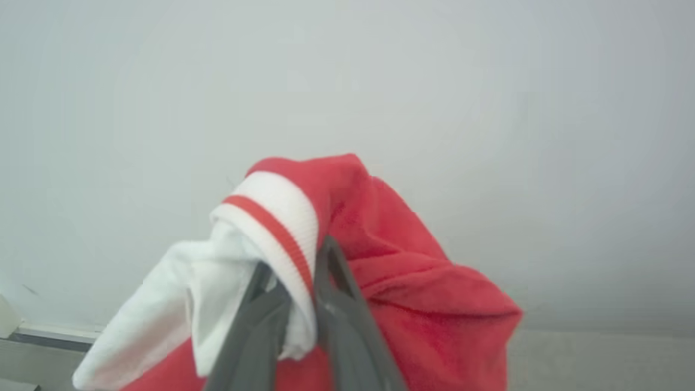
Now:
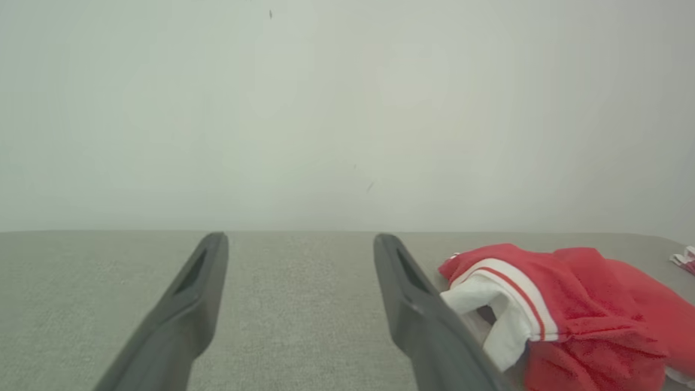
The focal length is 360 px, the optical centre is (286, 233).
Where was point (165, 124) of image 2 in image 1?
[421, 181]
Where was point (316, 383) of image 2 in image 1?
out of view
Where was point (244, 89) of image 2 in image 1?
[561, 123]
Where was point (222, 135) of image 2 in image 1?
[508, 193]
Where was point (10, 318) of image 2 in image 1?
out of view
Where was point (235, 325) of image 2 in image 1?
out of view
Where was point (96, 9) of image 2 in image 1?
[337, 28]
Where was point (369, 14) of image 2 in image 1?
out of view
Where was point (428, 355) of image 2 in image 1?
on the gripper
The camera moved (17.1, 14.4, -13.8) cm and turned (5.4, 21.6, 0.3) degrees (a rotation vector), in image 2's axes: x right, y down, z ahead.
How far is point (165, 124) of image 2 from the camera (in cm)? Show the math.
In image 1: (421, 181)
Lens distortion: small
Corrected for the turn = (421, 181) rotated by (-5.4, -21.6, -0.3) degrees = (279, 218)
Disparity in x = 279 - 165 = 114 px
Pixels from centre = 279 - 286 = -7 px
Depth = (focal length * move right - pixels from centre * move ahead) / disparity = (360 * 17.1 - (-7) * (-13.8)) / 114 = (6156 - 96.6) / 114 = 6059.4 / 114 = 53.2 cm
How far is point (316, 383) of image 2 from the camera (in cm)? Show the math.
In image 1: out of view, so can't triangulate
Depth by eye ~ 23.4 cm
